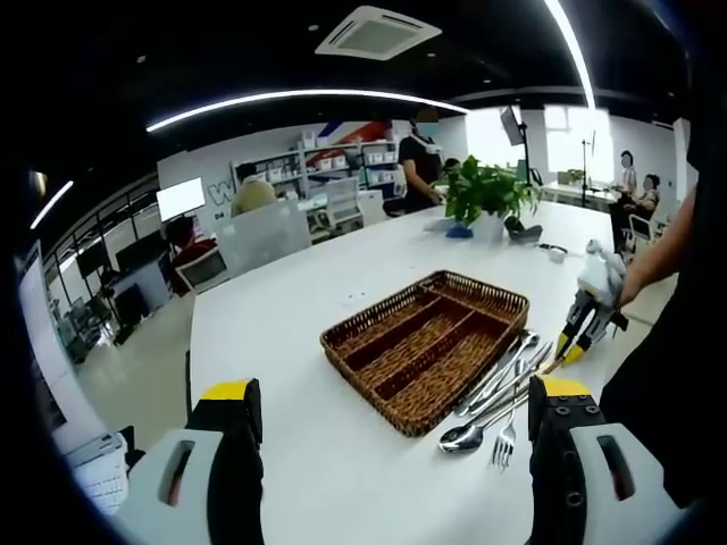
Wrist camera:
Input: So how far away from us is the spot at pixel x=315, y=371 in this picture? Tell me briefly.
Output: The depth is 404mm.
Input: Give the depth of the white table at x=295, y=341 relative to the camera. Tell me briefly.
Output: I'd say 490mm.
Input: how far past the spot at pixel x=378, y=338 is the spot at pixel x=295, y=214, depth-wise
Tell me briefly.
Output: I'd say 744mm.
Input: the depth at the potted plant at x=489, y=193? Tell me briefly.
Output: 746mm or so.
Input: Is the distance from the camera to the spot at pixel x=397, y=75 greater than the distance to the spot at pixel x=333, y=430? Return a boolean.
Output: True
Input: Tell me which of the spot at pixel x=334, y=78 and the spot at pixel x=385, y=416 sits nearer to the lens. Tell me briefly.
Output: The nearer one is the spot at pixel x=385, y=416.
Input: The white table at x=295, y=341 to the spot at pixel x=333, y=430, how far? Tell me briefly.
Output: Around 250mm, point to point.
